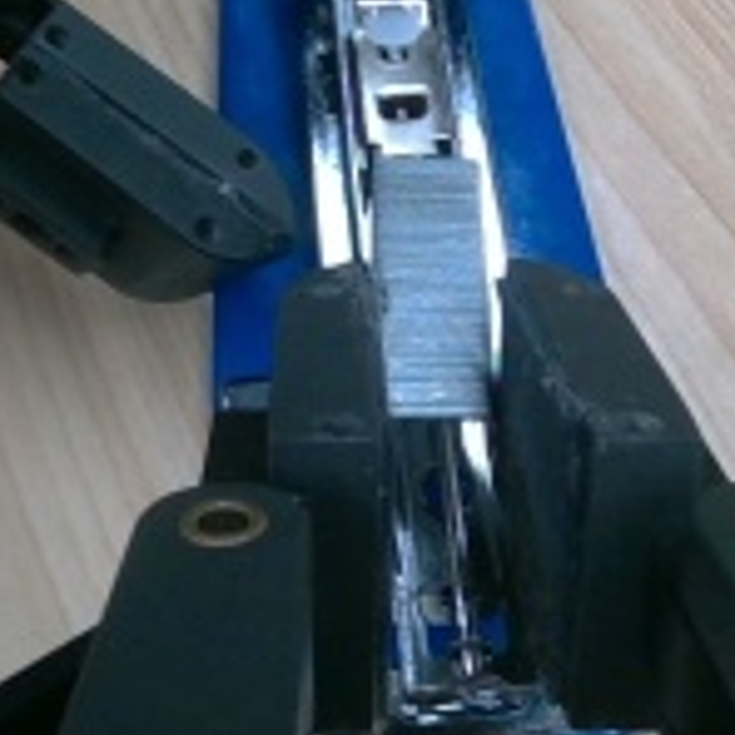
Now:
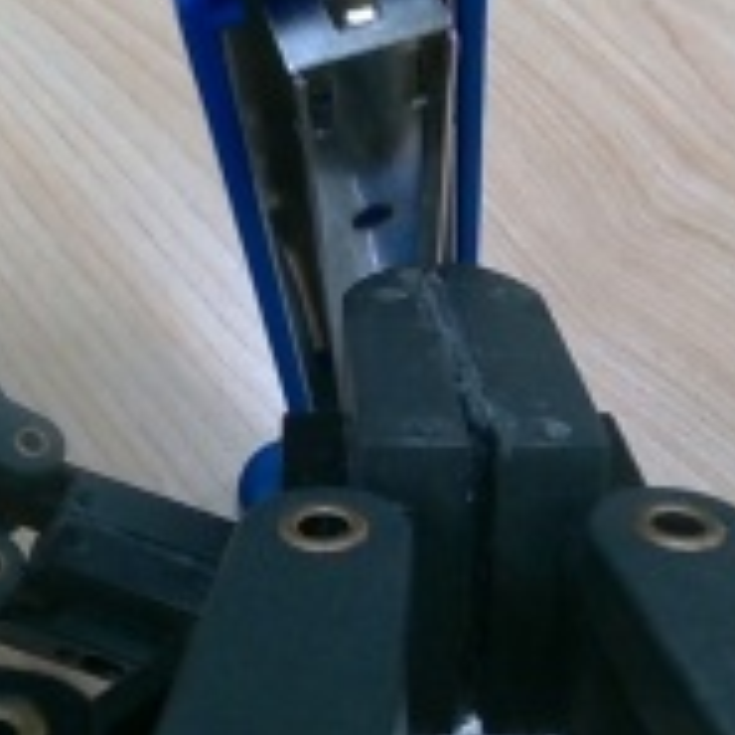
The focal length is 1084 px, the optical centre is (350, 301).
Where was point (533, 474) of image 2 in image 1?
on the gripper
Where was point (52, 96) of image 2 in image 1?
out of view
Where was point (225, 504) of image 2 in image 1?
out of view
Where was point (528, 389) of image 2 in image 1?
on the gripper
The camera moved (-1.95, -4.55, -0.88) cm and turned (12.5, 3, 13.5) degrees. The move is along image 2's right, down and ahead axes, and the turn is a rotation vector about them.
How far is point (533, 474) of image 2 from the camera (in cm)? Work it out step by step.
Same point in image 1: it moves with the camera, so can't triangulate
Estimated depth ≈ 7.6 cm
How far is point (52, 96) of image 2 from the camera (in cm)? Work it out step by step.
Same point in image 1: out of view, so can't triangulate
Estimated depth ≈ 26.9 cm
